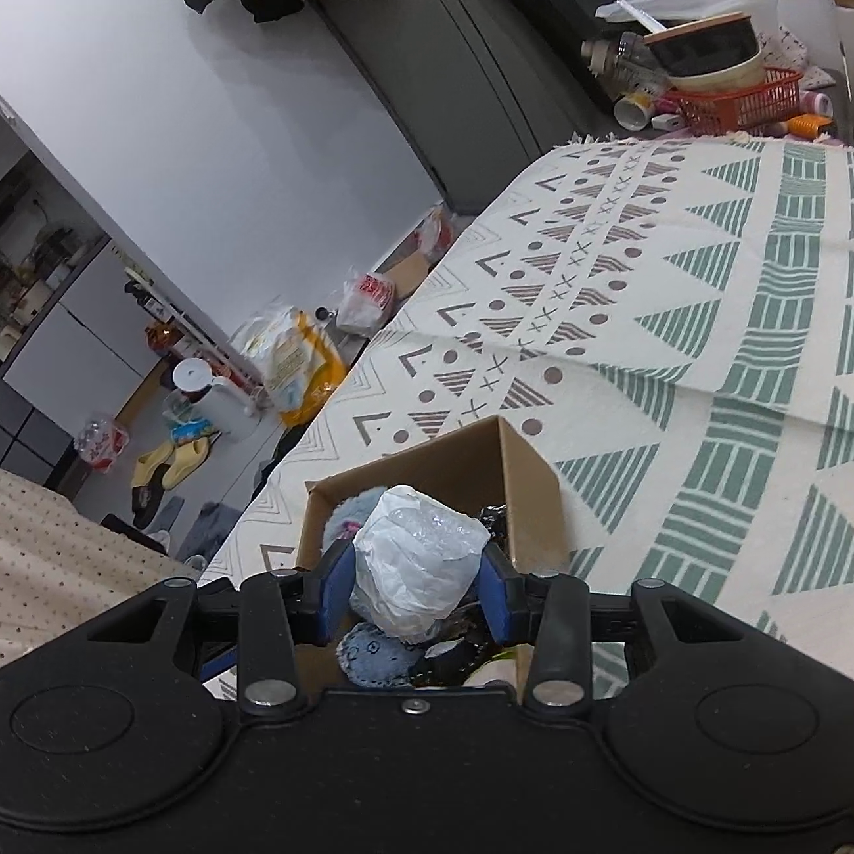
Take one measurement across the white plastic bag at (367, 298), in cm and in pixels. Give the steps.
True size ≈ 18.0 cm
Endpoints: (358, 334), (374, 273)
Apparent size = √((374 − 358)² + (334 − 273)²) = 63 px
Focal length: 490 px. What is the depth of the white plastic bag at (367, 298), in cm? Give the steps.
Distance = focal length × true size ÷ apparent size = 490 × 18.0 ÷ 63 = 140.0 cm
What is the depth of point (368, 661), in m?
0.278
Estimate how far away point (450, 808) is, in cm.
3.9
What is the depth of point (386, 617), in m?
0.128
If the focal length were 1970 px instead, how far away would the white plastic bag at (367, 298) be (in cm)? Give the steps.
Distance = focal length × true size ÷ apparent size = 1970 × 18.0 ÷ 63 = 562.9 cm
